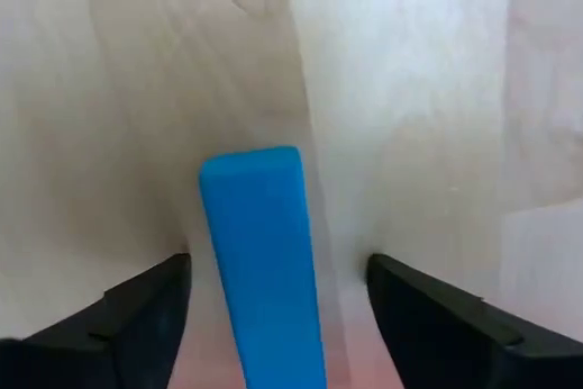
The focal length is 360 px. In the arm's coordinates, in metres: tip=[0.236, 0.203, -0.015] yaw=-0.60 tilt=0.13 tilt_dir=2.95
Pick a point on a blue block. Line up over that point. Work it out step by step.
Blue block: pixel (264, 270)
Where the gripper would land: (283, 266)
Gap right in the image ~ -0.005 m
Gap up in the image ~ 0.015 m
Image right, in the arm's axes = (cos(yaw), sin(yaw)) = (cos(-0.60), sin(-0.60)) = (0.825, -0.565)
Image up, in the arm's axes = (-sin(yaw), cos(yaw)) = (0.565, 0.825)
Move = gap right * image right + gap up * image up = -0.005 * (0.825, -0.565) + 0.015 * (0.565, 0.825) = (0.004, 0.015) m
Target = tip + move = (0.236, 0.203) + (0.004, 0.015) = (0.240, 0.218) m
Distance to move = sqrt(0.004**2 + 0.015**2) = 0.016 m
Already lined up (within 0.02 m)? 0.016 < 0.02, so yes
